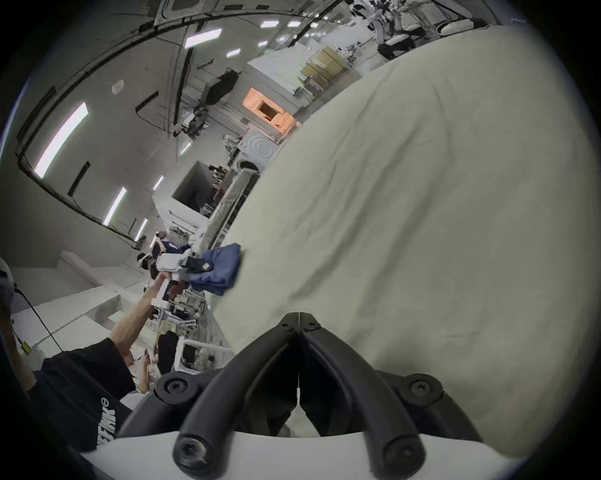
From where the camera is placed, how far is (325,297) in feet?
0.621

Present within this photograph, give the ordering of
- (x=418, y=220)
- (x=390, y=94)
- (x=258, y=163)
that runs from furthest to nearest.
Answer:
(x=258, y=163) > (x=390, y=94) > (x=418, y=220)

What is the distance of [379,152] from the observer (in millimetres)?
233

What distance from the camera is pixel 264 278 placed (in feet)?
1.098

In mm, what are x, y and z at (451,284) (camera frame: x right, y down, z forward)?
(107, 32, 93)

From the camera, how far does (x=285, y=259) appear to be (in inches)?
11.94

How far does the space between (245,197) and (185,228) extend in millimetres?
5757

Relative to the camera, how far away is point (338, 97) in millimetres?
704

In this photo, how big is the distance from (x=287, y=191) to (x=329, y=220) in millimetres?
267

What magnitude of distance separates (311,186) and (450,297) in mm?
327

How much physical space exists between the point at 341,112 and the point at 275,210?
0.422 metres

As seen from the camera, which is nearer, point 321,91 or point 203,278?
point 203,278

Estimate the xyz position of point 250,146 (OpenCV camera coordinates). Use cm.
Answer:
(-79.2, -149.0, 249.5)

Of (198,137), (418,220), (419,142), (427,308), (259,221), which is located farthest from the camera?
(198,137)

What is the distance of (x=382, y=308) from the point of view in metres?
0.129

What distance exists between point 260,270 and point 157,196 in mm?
7552

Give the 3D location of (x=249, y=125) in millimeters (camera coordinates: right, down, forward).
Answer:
(-2255, -5047, 6519)

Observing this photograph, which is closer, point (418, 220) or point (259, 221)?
point (418, 220)

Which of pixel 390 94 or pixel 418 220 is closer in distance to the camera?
pixel 418 220

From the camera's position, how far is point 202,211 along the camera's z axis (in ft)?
20.508

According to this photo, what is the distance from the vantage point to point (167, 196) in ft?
18.123

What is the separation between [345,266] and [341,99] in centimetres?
82.1

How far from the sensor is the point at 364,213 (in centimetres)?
20.2
